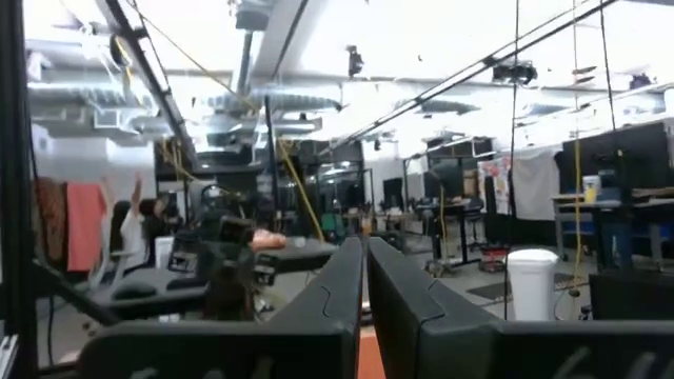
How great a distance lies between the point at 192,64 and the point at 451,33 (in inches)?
128.70

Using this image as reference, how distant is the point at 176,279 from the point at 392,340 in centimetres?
116.9

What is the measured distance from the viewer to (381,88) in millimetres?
5168

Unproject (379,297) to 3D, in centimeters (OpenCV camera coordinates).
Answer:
(1.2, 2.8, 9.1)

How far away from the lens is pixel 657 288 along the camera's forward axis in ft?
5.821

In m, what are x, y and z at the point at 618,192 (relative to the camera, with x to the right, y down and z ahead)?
(2.573, 0.002, 3.070)

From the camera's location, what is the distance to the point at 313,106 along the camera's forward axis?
514.5 cm

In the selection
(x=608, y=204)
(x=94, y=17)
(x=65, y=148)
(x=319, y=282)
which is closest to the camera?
(x=319, y=282)

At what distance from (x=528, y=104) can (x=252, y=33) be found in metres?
3.910

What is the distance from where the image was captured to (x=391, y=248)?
95 mm

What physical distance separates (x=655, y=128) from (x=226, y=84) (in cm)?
467.9

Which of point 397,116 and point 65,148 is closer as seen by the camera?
point 65,148

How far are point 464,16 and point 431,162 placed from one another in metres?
2.149

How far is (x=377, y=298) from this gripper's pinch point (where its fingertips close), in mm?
20

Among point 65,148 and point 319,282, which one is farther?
point 65,148

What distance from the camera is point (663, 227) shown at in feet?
10.051

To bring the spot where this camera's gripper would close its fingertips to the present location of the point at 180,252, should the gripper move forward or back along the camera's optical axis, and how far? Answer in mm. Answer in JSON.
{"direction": "forward", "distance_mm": 470}

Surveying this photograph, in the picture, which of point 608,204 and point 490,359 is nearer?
point 490,359

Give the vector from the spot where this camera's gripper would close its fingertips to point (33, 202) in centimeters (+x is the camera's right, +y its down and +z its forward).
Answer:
(-57.7, 0.2, 52.2)

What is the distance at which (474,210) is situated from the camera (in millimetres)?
4430

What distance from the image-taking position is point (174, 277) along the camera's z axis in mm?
1160

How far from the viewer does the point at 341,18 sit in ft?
12.453

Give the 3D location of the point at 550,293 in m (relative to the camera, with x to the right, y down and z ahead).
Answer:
(1.517, 0.718, 2.393)

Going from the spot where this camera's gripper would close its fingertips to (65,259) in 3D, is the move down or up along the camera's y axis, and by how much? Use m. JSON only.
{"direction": "down", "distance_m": 0.699}

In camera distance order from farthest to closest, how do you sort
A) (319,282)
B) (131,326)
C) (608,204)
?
1. (608,204)
2. (319,282)
3. (131,326)

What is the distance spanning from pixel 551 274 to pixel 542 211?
2.223 meters

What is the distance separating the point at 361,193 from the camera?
18.176ft
